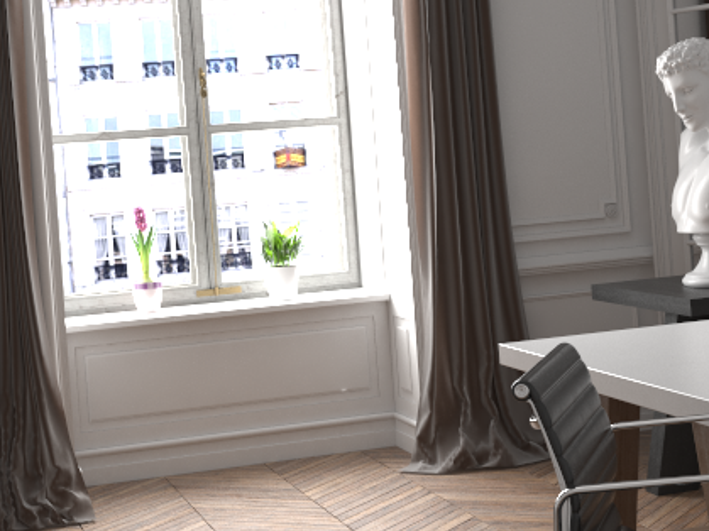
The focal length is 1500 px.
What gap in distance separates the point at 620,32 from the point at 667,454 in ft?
6.70

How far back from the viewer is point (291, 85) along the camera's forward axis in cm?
978

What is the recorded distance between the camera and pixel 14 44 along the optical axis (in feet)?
18.9

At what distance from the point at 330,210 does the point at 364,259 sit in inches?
114

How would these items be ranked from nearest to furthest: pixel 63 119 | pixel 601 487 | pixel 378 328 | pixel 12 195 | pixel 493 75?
pixel 601 487 < pixel 12 195 < pixel 493 75 < pixel 378 328 < pixel 63 119

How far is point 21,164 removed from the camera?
578 centimetres

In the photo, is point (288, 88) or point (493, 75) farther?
point (288, 88)

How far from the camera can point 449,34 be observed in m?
6.34

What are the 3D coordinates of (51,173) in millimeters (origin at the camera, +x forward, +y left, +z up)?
(5936, 1211, 369)

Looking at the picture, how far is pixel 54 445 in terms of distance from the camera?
5.84 m

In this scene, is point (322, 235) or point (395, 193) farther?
point (322, 235)

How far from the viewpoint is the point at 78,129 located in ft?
31.1

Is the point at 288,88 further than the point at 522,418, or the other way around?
the point at 288,88

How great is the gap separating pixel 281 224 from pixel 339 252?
2.68m

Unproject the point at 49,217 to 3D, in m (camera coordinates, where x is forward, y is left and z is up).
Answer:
(5.94, 1.22, 0.19)

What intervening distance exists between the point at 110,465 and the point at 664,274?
2541 mm

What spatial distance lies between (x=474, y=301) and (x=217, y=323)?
112 centimetres

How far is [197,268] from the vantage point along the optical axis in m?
6.82

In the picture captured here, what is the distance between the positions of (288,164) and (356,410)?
336 centimetres

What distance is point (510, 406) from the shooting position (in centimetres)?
641

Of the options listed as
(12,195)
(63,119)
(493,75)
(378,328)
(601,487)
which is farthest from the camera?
(63,119)

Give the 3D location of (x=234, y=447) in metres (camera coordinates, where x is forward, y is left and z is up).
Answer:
(6.58, 0.53, -0.79)

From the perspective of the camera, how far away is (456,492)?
5845mm
